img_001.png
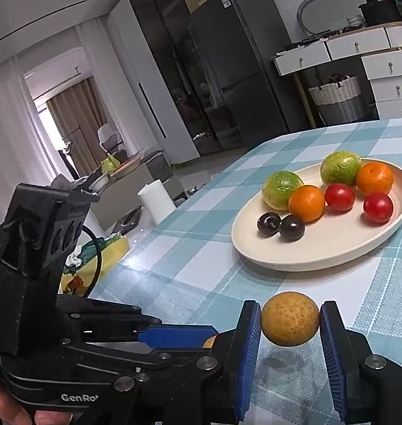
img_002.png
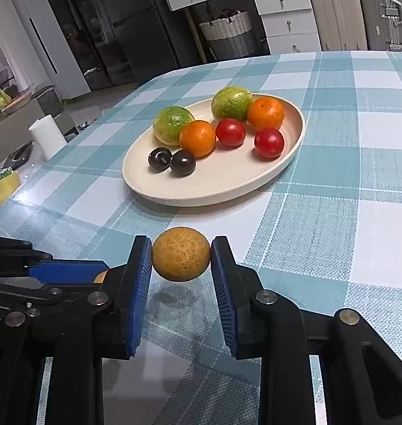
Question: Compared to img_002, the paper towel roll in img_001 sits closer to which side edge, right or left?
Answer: right

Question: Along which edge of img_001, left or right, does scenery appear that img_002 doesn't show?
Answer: left

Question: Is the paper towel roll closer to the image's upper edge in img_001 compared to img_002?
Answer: no

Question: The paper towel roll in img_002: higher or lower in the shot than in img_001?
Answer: higher

